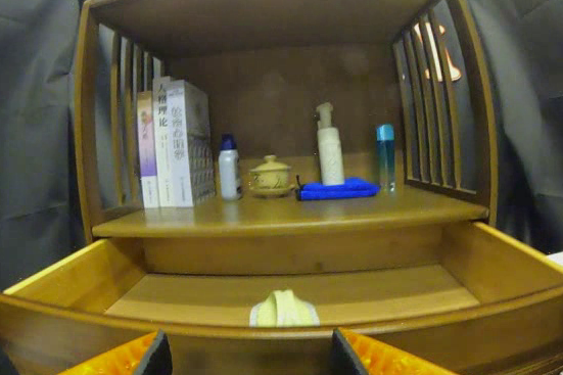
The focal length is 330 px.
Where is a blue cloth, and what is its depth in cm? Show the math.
Position in the image: (338, 190)
Edge pixels: (297, 192), (378, 186)
Span in the image = √((378 − 297)² + (192 − 186)²) = 81 px
Physical span ≈ 13.9 cm
Depth = focal length × physical span ÷ span in the image = 330 × 13.9 ÷ 81 = 56.6 cm
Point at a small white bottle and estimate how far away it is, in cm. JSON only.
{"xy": [228, 171], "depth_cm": 60.9}
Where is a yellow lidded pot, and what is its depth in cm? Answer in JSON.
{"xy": [270, 179], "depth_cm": 60.3}
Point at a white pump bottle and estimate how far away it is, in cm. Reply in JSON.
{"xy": [330, 148], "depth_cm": 61.8}
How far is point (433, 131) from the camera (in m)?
0.514
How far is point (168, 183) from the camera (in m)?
0.583
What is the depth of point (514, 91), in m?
0.867
